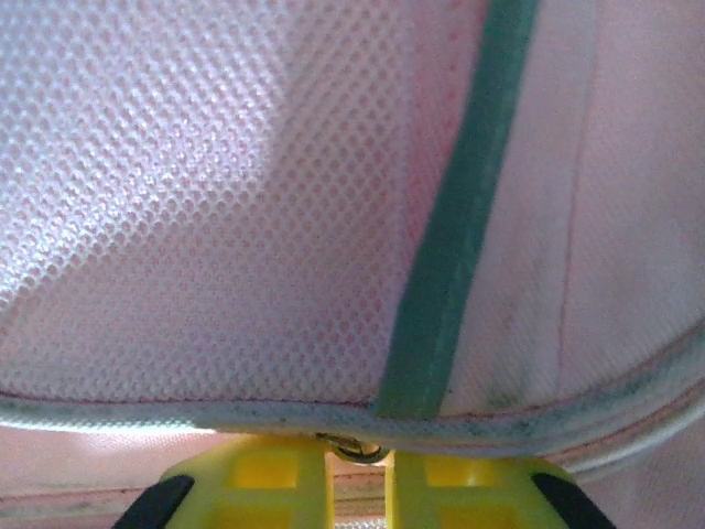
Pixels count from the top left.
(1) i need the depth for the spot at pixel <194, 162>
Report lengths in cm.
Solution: 6.1 centimetres
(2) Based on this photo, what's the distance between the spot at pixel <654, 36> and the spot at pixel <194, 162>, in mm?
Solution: 71 millimetres
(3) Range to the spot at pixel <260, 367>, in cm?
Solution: 6.8 centimetres
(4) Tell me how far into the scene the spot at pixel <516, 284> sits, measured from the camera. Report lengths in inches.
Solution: 2.7 inches
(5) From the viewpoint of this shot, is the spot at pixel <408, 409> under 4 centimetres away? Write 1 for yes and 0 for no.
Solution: 0
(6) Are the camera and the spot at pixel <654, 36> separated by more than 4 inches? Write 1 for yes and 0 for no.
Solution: 0
